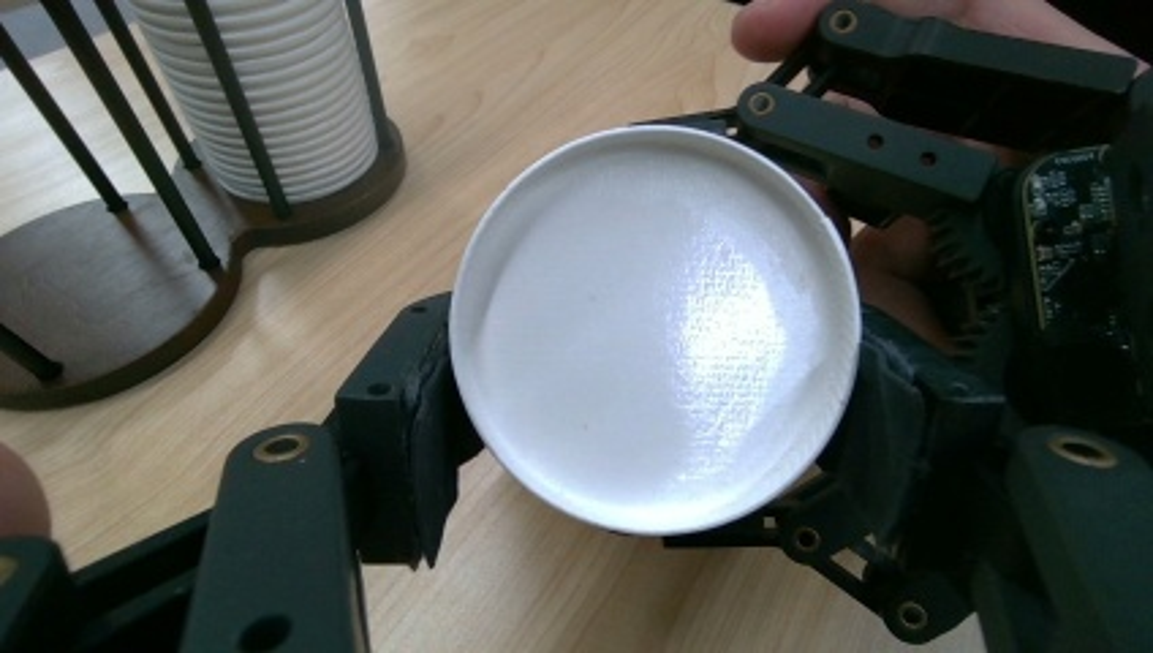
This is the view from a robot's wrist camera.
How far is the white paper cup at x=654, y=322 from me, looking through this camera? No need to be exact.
86 mm.

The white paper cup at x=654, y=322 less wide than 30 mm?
No.

